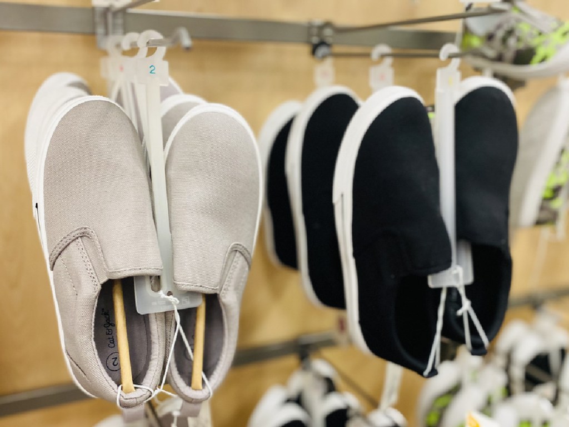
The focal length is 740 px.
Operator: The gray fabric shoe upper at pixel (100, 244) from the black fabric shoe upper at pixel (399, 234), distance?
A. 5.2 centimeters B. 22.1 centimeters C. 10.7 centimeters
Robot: B
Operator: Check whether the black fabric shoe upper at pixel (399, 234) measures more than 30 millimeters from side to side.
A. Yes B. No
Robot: A
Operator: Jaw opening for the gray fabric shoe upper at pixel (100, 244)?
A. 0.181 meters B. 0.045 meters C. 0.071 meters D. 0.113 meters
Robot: C
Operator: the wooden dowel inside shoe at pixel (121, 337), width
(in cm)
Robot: 0.7 centimeters
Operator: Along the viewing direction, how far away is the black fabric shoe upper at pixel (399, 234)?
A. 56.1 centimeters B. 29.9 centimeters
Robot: A
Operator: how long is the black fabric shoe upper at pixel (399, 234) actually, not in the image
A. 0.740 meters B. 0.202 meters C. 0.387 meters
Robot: B
